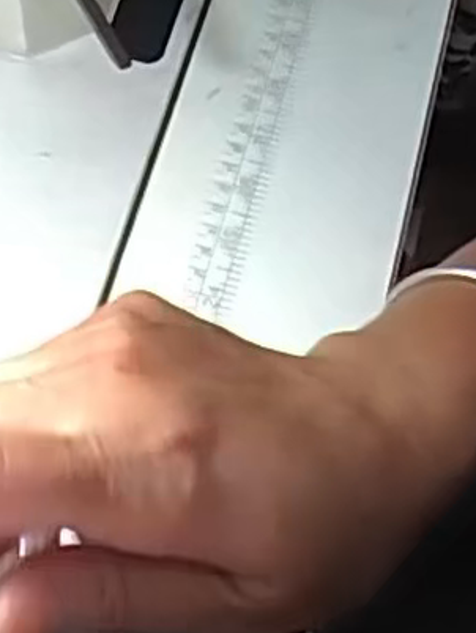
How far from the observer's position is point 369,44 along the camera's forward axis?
1.521 feet

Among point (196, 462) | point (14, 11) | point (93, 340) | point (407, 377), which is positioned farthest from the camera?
point (14, 11)

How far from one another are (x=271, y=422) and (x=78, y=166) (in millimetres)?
225

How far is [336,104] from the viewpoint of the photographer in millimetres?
453

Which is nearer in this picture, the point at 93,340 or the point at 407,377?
the point at 93,340

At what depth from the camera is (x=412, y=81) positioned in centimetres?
45.6

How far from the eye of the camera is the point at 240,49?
462 mm

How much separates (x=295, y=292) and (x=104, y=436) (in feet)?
0.704

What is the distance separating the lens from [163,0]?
1.532ft

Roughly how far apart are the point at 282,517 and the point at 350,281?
0.206m

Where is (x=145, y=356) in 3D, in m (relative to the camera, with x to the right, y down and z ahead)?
(-0.022, 0.009, 0.245)

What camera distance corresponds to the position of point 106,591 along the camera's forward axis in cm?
22.0

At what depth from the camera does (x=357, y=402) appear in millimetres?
269

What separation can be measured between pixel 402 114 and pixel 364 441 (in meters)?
0.228

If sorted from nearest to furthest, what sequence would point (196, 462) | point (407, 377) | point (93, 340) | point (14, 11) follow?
1. point (196, 462)
2. point (93, 340)
3. point (407, 377)
4. point (14, 11)

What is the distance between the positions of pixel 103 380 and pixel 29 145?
22.6cm

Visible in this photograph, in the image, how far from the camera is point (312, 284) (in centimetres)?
42.6

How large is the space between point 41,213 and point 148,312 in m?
0.179

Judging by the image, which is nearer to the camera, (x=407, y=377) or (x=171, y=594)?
(x=171, y=594)

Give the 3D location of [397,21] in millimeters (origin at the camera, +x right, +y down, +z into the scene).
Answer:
(74, -135, 467)

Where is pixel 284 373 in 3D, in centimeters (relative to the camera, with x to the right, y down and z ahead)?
(1.2, 1.4, 27.0)

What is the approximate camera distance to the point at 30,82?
1.458 feet

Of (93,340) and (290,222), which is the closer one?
(93,340)
